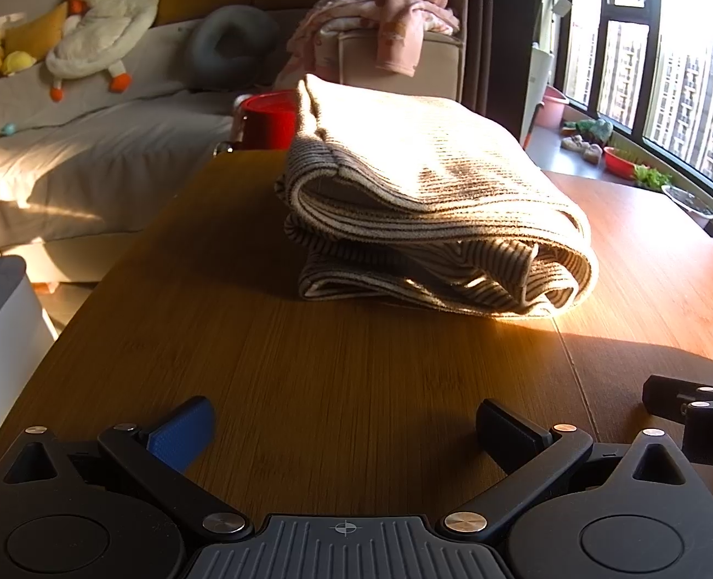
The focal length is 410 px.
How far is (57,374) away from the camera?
161 millimetres

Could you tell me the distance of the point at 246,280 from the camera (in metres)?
0.227

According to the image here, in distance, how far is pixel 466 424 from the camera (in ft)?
0.504

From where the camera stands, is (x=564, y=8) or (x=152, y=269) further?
(x=564, y=8)

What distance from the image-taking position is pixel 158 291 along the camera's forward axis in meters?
0.217

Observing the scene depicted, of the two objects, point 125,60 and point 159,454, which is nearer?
point 159,454

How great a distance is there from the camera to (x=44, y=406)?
145 mm

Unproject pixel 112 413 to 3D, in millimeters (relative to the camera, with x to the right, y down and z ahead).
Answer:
(-104, 52, 148)

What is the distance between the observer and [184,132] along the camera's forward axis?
79.9 centimetres

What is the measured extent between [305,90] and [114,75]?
1366mm

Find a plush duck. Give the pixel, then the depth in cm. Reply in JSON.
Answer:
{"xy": [102, 9], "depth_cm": 108.5}

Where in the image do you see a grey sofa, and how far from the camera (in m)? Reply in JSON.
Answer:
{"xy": [85, 151], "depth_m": 0.786}

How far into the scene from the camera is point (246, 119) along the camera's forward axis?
0.489 metres

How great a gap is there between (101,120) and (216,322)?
3.768 ft

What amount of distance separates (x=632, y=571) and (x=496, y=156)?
228 mm

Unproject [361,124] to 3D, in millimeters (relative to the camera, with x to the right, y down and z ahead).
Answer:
(4, -94, 221)

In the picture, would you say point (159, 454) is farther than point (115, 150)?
No

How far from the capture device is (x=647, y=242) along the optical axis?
291 mm

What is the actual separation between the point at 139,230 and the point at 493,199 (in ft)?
2.950
